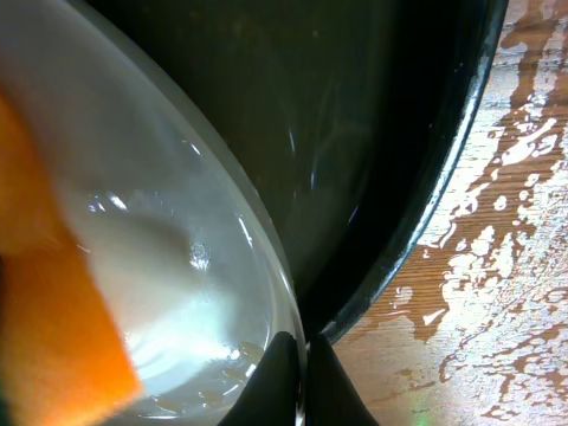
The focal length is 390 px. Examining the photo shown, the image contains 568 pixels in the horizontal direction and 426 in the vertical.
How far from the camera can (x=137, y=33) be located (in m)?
0.10

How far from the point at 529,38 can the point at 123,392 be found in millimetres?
166

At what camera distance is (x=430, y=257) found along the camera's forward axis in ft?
0.46

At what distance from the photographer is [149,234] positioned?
12.1 centimetres

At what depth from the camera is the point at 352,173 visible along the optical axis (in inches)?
4.56

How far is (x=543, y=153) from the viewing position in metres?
0.11

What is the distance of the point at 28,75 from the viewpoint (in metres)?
0.10

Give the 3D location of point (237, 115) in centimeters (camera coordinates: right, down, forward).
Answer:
(-1.3, -2.7, 10.8)

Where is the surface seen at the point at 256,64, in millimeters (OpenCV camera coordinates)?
(-7, -38, 99)

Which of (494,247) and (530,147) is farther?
(494,247)

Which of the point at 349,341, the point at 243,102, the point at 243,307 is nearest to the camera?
the point at 243,102

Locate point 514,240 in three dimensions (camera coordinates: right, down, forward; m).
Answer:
(0.084, 0.010, 0.135)

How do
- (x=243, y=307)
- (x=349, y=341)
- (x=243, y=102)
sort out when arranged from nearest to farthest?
(x=243, y=102)
(x=243, y=307)
(x=349, y=341)

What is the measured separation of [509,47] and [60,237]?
0.14m

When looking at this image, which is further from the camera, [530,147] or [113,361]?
[113,361]

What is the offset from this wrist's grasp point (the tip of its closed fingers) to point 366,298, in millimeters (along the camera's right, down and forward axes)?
(24, -6, 33)

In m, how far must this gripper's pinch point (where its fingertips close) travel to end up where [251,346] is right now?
0.04

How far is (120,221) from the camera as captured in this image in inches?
4.69

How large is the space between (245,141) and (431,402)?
18.7 centimetres

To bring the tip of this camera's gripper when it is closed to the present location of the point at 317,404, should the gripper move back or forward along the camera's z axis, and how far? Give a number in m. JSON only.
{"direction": "back", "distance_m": 0.033}

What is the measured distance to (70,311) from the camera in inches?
5.13

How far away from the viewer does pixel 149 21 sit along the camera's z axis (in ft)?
0.31

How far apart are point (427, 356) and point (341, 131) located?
0.13 meters

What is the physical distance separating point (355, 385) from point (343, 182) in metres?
0.13

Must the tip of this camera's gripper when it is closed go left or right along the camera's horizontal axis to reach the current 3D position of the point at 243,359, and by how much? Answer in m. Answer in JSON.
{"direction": "left", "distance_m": 0.018}

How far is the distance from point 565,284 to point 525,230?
0.04 metres

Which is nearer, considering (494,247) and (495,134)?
(495,134)
